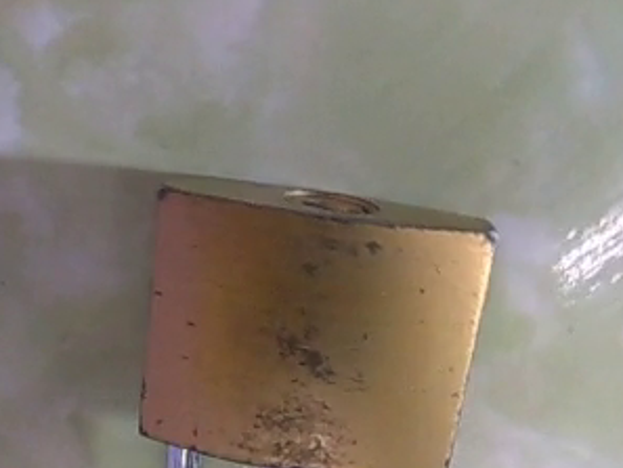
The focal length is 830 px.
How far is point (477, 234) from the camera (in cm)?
11.3
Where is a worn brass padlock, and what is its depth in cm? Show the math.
Location: (313, 317)
Opposite edges: (146, 386), (456, 423)
Span in pixels = sqrt((456 - 146)**2 + (423 - 386)**2) = 312 px
Real span ~ 4.6 cm
Depth = focal length * real span / span in pixels = 830 * 4.6 / 312 = 12.2 cm
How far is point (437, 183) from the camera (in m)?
0.13
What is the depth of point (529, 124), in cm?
12.2
